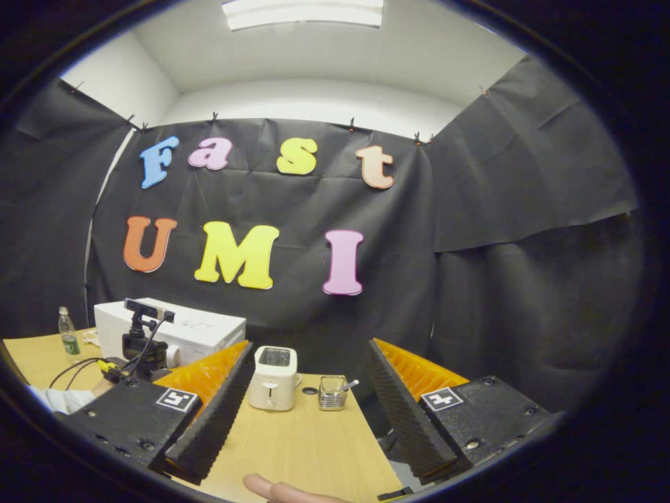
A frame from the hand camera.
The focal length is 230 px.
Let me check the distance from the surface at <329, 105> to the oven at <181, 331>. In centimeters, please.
153.2 centimeters
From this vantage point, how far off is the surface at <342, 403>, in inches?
19.8 inches
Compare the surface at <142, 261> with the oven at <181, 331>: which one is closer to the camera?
the oven at <181, 331>
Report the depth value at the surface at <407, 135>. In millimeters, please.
1125 millimeters
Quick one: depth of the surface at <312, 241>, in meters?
0.937 meters
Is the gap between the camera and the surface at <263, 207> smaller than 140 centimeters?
yes
